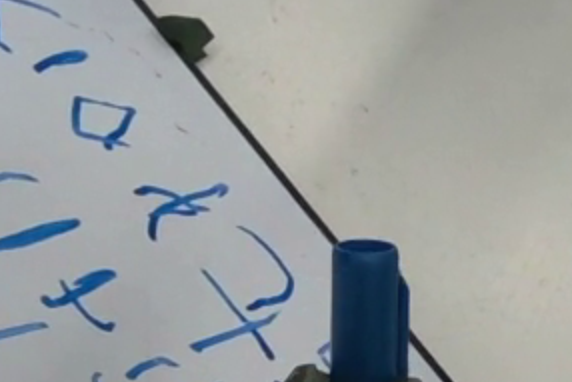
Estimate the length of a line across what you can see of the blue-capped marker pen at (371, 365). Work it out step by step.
Real size ≈ 1.3 cm
Opposite edges: (331, 365), (407, 365)
Apparent size = 407 − 331 = 76 px
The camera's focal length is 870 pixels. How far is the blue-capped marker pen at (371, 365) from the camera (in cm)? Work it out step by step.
Distance = focal length × real size ÷ apparent size = 870 × 1.3 ÷ 76 = 14.9 cm
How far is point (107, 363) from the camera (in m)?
0.292
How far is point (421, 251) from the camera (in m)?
0.457
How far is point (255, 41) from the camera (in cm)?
46.1
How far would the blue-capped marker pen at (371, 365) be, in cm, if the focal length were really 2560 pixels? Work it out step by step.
Distance = focal length × real size ÷ apparent size = 2560 × 1.3 ÷ 76 = 43.8 cm
